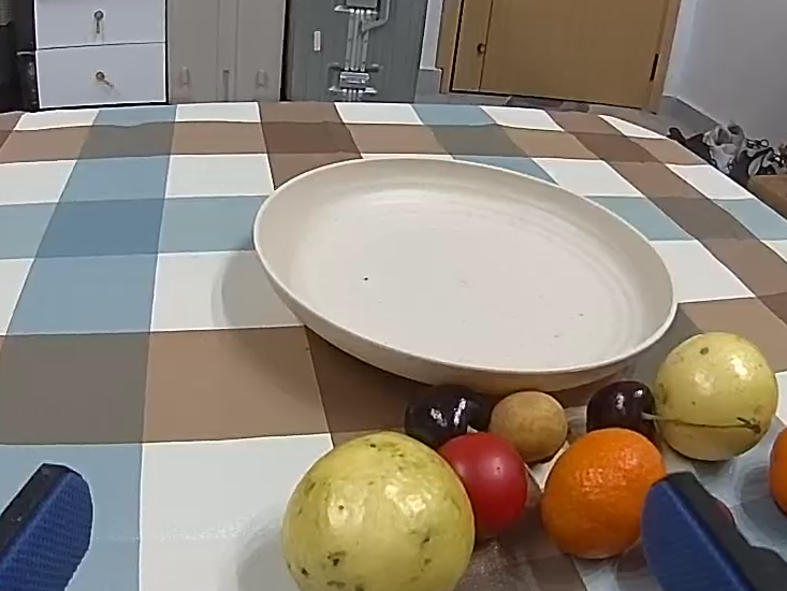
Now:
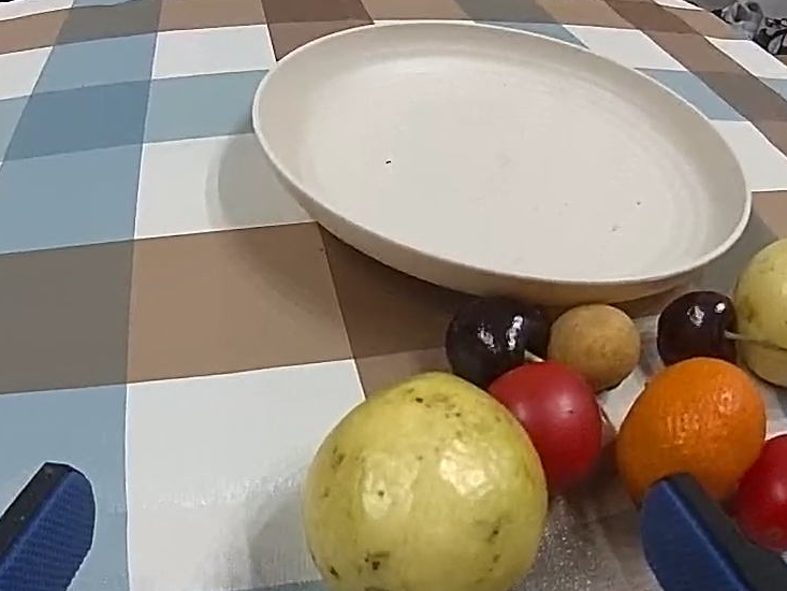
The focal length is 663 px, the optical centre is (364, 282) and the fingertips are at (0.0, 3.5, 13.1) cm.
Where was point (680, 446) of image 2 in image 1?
[586, 493]
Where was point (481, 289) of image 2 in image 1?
[436, 379]
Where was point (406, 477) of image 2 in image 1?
[360, 496]
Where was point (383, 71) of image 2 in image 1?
[367, 201]
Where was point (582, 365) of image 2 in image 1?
[515, 439]
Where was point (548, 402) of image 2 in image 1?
[482, 462]
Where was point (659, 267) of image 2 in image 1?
[591, 361]
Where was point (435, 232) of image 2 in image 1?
[401, 333]
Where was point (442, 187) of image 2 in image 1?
[411, 300]
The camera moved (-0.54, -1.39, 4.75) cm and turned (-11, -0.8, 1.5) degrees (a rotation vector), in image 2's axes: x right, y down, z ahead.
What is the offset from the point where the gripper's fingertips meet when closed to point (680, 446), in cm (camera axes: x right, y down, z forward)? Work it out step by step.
In image 1: (586, 493)
Lens distortion: significant, but it mostly cancels in the depth
Without the rotation = (586, 493) rotated by (11, 0.8, -1.5) degrees = (591, 354)
Disparity in y = 354 − 446 = -92 px
Pixels from centre = 354 − 282 = 72 px
Depth = (focal length × move down − pixels from centre × move ahead) ÷ disparity = (663 × (-1.39) − 72 × 4.75) ÷ (-92) = (-921.57 − 342) ÷ (-92) = -1263.57 ÷ (-92) = 13.7 cm
Right of the camera ≈ 7.3 cm
Down from the camera ≈ 3.8 cm
From the fingertips = (right, down, depth) − fingertips = (7.3, 3.8, 13.7) − (0.0, 3.5, 13.1) = (7.3, 0.3, 0.6) cm
If I closed now, would that point be between the fingertips? no
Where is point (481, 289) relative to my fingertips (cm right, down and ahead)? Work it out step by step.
In image 1: (436, 379)
Lens distortion: small
Without the rotation = (436, 379) rotated by (11, 0.8, -1.5) degrees = (446, 249)
Disparity in y = 249 − 289 = -40 px
Pixels from centre = 249 − 282 = -33 px
Depth = (focal length × move down − pixels from centre × move ahead) ÷ disparity = (663 × (-1.39) − (-33) × 4.75) ÷ (-40) = (-921.57 − (-156.75)) ÷ (-40) = -764.82 ÷ (-40) = 19.1 cm
Right of the camera = (x − centre x) × depth ÷ focal length = (481 − 364) × 19.1 ÷ 663 = 3.4 cm
Down from the camera = (y − centre y) × depth ÷ focal length = (289 − 282) × 19.1 ÷ 663 = 0.2 cm
From the fingertips = (right, down, depth) − fingertips = (3.4, 0.2, 19.1) − (0.0, 3.5, 13.1) = (3.4, -3.3, 6.0) cm
If I closed now, would that point be between the fingertips? no
